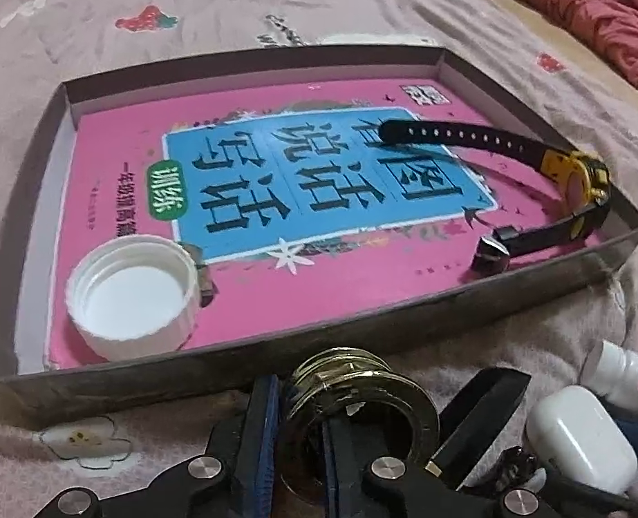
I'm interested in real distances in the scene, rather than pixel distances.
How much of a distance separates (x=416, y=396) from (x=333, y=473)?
3.2 cm

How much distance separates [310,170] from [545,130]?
15.8 cm

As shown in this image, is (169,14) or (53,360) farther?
(169,14)

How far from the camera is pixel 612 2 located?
569mm

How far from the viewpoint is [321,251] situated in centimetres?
18.3

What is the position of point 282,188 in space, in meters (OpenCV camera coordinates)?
(-0.018, -0.035, 0.209)

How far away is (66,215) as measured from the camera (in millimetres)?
185

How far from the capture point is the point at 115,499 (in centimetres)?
6.7

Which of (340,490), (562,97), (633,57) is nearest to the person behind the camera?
(340,490)

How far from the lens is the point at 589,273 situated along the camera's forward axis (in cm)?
17.9

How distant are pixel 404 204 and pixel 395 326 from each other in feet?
0.287

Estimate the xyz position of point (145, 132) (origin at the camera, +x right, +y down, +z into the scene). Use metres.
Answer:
(-0.105, -0.078, 0.238)

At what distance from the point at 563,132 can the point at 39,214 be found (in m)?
0.395

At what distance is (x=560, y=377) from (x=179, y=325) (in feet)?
0.532

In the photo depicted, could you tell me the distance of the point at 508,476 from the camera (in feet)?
0.414

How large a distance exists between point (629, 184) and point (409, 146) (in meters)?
0.204

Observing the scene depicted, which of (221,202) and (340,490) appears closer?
(340,490)

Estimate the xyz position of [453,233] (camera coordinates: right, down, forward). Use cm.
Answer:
(6.5, -1.3, 19.9)

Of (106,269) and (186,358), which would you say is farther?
(106,269)

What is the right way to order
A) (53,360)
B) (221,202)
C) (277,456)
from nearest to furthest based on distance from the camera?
(277,456), (53,360), (221,202)

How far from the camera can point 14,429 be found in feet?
0.352

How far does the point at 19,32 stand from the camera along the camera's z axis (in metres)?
0.362

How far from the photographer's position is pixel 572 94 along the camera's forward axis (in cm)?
38.5
